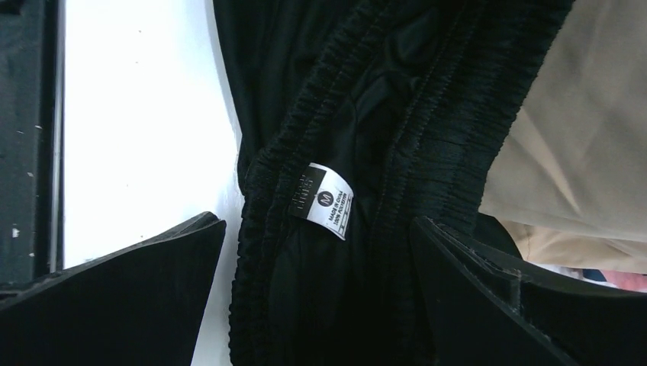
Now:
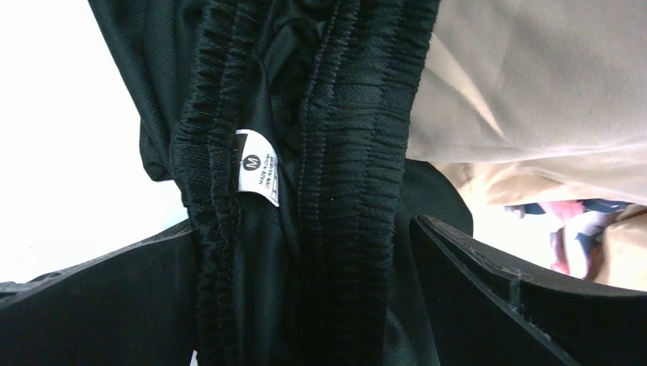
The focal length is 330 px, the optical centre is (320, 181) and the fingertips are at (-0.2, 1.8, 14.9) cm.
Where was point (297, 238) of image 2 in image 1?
[363, 267]
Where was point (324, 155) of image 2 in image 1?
[402, 198]
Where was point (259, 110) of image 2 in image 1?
[341, 154]
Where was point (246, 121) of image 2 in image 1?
[327, 160]
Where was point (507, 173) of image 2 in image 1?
[570, 235]
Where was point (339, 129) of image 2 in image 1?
[420, 178]
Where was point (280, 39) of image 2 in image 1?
[374, 87]
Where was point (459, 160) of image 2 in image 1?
[529, 223]
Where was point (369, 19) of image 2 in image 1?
[462, 84]
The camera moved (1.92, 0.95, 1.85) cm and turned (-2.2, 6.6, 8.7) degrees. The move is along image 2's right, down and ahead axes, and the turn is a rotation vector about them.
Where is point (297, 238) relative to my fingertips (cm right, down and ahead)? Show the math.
Match in image 1: (363, 267)
Lens distortion: small
Without the rotation = (363, 267) rotated by (2.2, -6.6, -8.7) degrees = (336, 248)
Parallax in x = 336 − 297 = 39 px
Pixels from centre = 336 − 320 = 16 px
Depth = (focal length × move right − pixels from centre × move ahead) ÷ parallax = (330 × 1.92 − 16 × 1.85) ÷ 39 = (633.6 − 29.6) ÷ 39 = 604 ÷ 39 = 15.5 cm
Right of the camera = (x − centre x) × depth ÷ focal length = (297 − 320) × 15.5 ÷ 330 = -1.1 cm
Down from the camera = (y − centre y) × depth ÷ focal length = (238 − 181) × 15.5 ÷ 330 = 2.7 cm
From the fingertips = (right, down, depth) − fingertips = (-1.1, 2.7, 15.5) − (-0.2, 1.8, 14.9) = (-0.9, 0.9, 0.6) cm
If I closed now, would that point be between the fingertips? yes
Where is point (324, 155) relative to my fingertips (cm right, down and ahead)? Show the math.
Match in image 1: (402, 198)
Lens distortion: small
Without the rotation = (402, 198) rotated by (2.2, -6.6, -8.7) degrees = (363, 176)
Parallax in x = 363 − 324 = 39 px
Pixels from centre = 363 − 320 = 43 px
Depth = (focal length × move right − pixels from centre × move ahead) ÷ parallax = (330 × 1.92 − 43 × 1.85) ÷ 39 = (633.6 − 79.55) ÷ 39 = 554.05 ÷ 39 = 14.2 cm
Right of the camera = (x − centre x) × depth ÷ focal length = (324 − 320) × 14.2 ÷ 330 = 0.2 cm
Down from the camera = (y − centre y) × depth ÷ focal length = (155 − 181) × 14.2 ÷ 330 = -1.1 cm
From the fingertips = (right, down, depth) − fingertips = (0.2, -1.1, 14.2) − (-0.2, 1.8, 14.9) = (0.4, -2.9, -0.7) cm
If I closed now, would that point be between the fingertips? no
